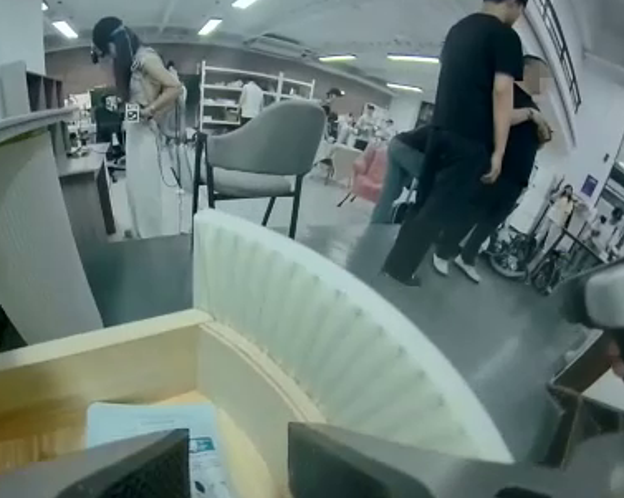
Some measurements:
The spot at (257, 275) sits 5.4 inches from the camera.
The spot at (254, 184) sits 40.6 inches from the camera.
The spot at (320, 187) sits 153.7 inches from the camera.
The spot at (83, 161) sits 42.4 inches from the camera.
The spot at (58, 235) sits 17.0 inches from the camera.
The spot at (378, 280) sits 62.7 inches from the camera.
